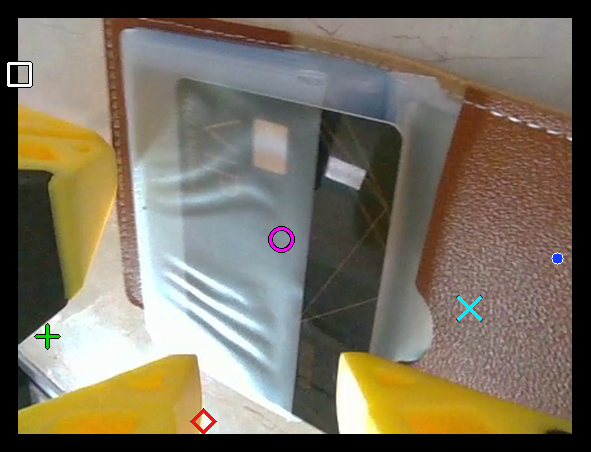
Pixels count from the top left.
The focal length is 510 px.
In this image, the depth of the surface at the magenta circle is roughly 0.121 m.
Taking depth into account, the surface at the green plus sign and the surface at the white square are 0.142 m apart.
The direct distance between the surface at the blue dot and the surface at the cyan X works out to 0.022 m.
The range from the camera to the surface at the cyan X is 0.116 m.
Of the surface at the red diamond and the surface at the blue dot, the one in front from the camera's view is the surface at the blue dot.
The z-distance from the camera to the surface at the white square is 0.179 m.
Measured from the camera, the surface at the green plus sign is 0.260 m away.
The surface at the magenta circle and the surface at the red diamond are 0.115 m apart.
